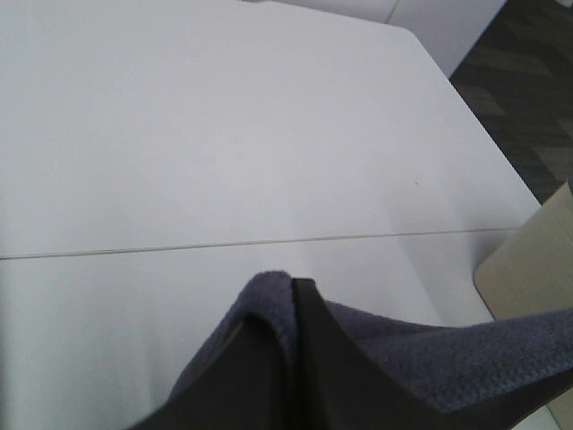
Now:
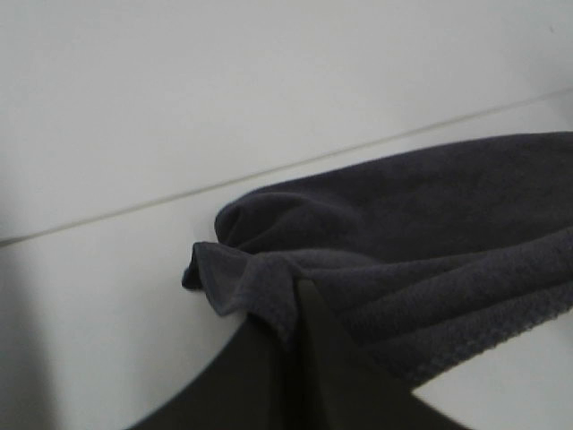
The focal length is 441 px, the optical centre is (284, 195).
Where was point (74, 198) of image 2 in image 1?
[42, 229]
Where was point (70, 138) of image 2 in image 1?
[47, 178]
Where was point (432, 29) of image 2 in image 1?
[339, 161]
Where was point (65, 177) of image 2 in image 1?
[38, 210]
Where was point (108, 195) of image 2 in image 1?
[70, 233]
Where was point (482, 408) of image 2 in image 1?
out of view
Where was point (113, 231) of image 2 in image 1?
[68, 263]
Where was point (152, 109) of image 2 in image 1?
[118, 171]
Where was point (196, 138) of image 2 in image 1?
[148, 202]
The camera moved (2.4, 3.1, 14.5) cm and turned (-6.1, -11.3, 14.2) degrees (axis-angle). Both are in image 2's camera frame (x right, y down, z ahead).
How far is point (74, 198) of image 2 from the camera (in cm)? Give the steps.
Same point in image 1: (42, 229)
Lens distortion: small
With the camera's turn undone = (42, 229) rotated by (6.1, 11.3, -14.2) degrees = (155, 225)
Disparity in x = 155 - 74 = 81 px
Pixels from centre = 155 - 284 = -129 px
Depth = (focal length × move right - pixels from centre × move ahead) / disparity = (441 × 2.4 - (-129) × 14.5) / 81 = (1058.4 - (-1870.5)) / 81 = 2928.9 / 81 = 36.2 cm
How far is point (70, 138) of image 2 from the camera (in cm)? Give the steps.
Same point in image 1: (47, 178)
Lens distortion: small
With the camera's turn undone = (47, 178) rotated by (6.1, 11.3, -14.2) degrees = (146, 178)
Disparity in x = 146 - 70 = 76 px
Pixels from centre = 146 - 284 = -138 px
Depth = (focal length × move right - pixels from centre × move ahead) / disparity = (441 × 2.4 - (-138) × 14.5) / 76 = (1058.4 - (-2001)) / 76 = 3059.4 / 76 = 40.3 cm
